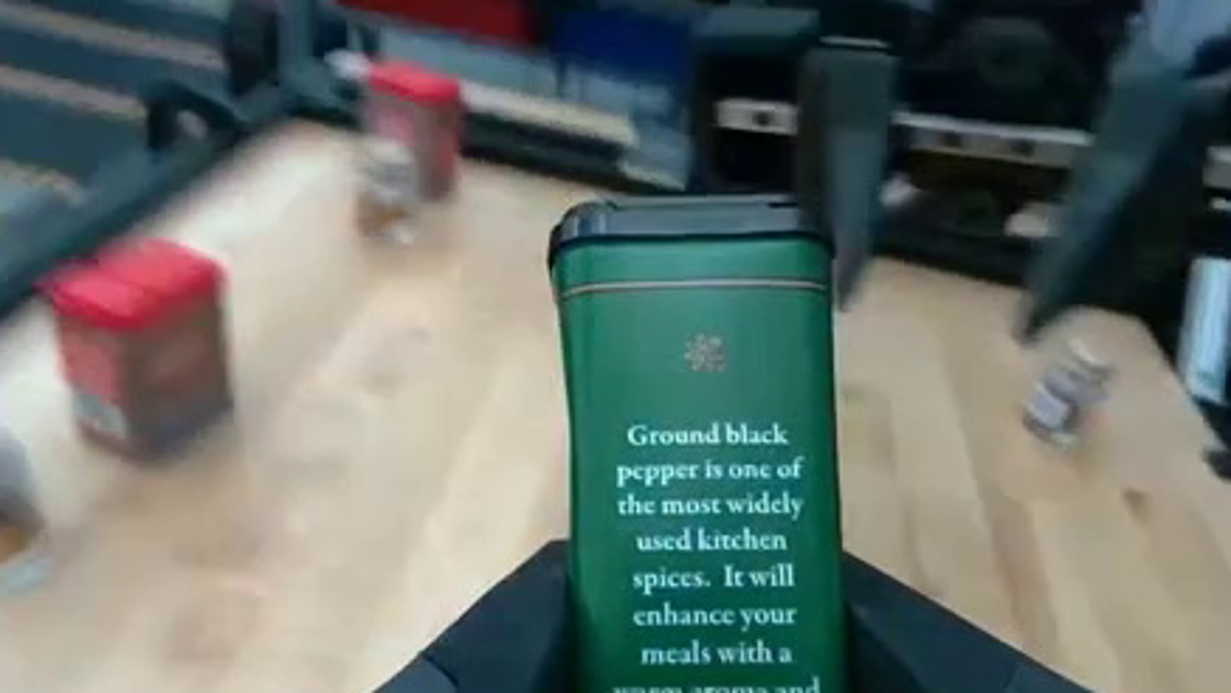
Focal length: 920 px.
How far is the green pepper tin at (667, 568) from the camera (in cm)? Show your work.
Actual span ≈ 2.6 cm
Opposite edges: (570, 572), (841, 562)
Span in the image = √((841 - 570)² + (572 - 562)²) = 271 px
Distance = focal length · actual span / span in the image = 920 · 2.6 / 271 = 8.8 cm
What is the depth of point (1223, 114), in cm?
23.8
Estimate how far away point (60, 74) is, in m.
2.764
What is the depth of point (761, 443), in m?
0.089
